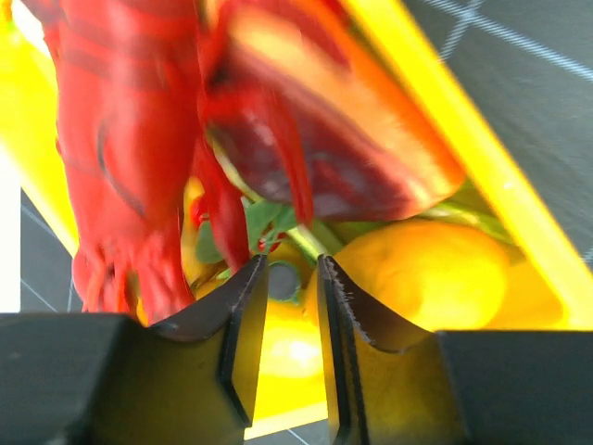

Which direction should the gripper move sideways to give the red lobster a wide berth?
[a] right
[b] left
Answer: a
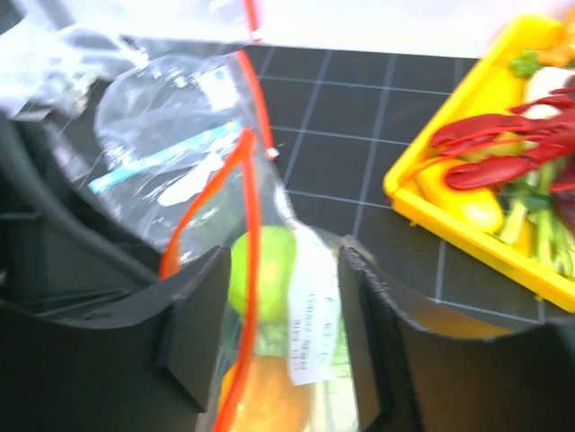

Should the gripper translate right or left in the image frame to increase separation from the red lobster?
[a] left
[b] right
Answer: a
